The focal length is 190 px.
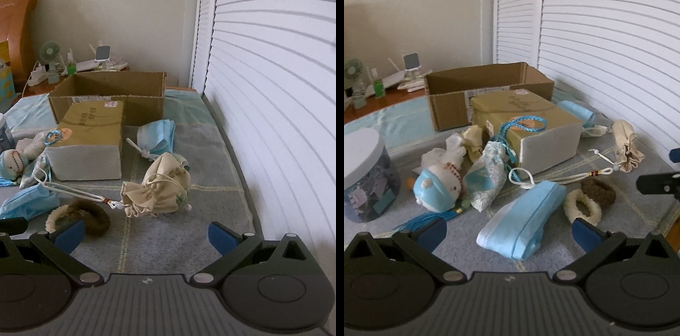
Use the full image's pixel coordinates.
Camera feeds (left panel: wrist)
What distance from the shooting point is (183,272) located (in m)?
0.169

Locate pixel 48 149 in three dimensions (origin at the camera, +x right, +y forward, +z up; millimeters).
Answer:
(-145, 203, 25)

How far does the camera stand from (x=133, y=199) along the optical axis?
170 mm

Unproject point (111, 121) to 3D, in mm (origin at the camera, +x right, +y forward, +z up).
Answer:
(-74, 248, 63)

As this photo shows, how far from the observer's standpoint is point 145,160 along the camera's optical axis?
0.932 feet

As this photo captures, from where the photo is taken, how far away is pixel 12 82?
663mm

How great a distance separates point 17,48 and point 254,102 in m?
1.029

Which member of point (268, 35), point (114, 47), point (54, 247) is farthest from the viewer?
point (114, 47)

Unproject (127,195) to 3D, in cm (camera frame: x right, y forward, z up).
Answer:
(-3.6, 17.1, -2.5)

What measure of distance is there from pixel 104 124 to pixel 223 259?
224mm

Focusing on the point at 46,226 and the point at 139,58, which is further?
the point at 139,58

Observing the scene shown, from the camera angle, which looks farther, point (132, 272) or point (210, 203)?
point (210, 203)

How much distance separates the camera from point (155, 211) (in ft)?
0.620

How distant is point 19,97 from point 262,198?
927 mm

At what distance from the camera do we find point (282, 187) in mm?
190

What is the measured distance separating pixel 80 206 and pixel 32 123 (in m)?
0.313

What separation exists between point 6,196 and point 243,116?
1.296 feet

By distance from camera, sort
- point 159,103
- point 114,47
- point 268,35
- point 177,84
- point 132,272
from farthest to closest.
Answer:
point 177,84 > point 114,47 > point 159,103 > point 268,35 > point 132,272

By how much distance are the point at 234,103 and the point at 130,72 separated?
23.9 centimetres

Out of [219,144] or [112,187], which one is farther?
[219,144]

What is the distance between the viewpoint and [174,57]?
2.987 feet

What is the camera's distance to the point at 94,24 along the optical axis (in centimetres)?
74.3

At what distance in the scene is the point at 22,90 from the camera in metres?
0.722
